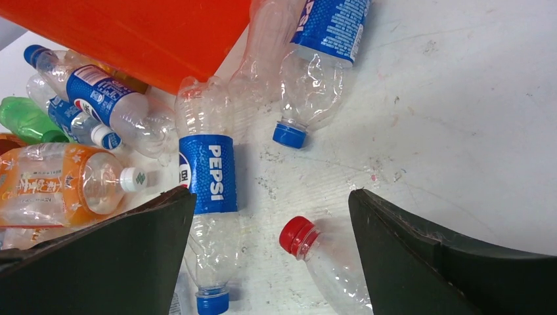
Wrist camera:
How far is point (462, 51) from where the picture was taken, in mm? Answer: 244 mm
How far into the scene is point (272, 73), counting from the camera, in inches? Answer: 10.4 in
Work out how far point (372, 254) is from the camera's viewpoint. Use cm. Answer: 11.6 cm
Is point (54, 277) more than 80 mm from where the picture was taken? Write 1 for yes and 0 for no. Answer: 0
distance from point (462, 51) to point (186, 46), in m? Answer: 0.267 m
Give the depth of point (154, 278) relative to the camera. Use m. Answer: 0.102 m
